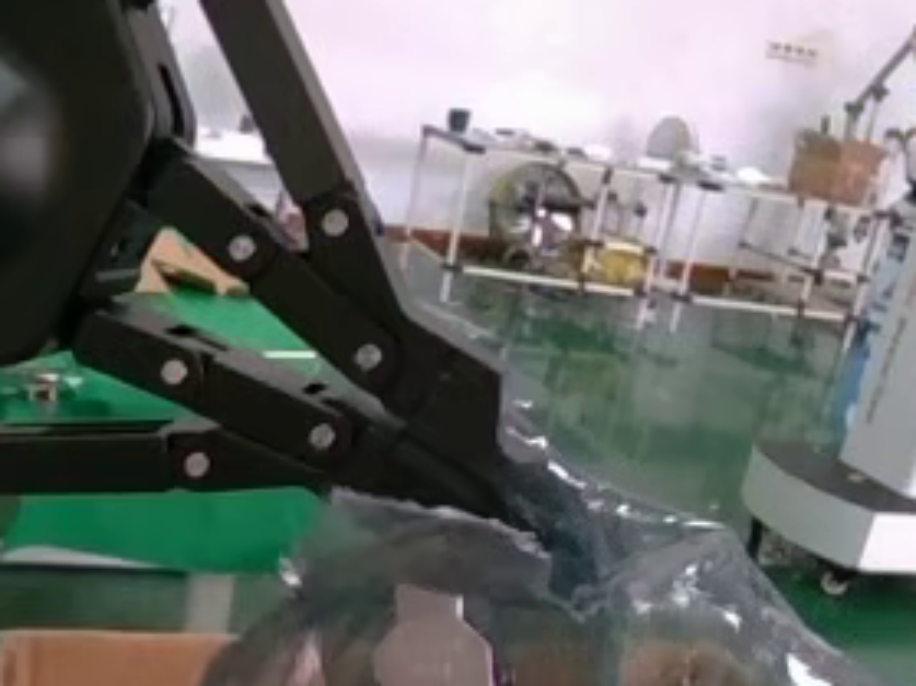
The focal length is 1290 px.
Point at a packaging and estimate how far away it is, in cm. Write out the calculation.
Location: (832, 169)
Edges: (791, 160), (878, 178)
Span in pixels = √((878 - 791)² + (178 - 160)²) = 89 px
True span ≈ 34.9 cm
Distance = focal length × true span / span in pixels = 1290 × 34.9 / 89 = 505.9 cm
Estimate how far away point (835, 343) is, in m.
5.359
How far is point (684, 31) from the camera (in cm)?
540.3
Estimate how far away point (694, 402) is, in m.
4.560
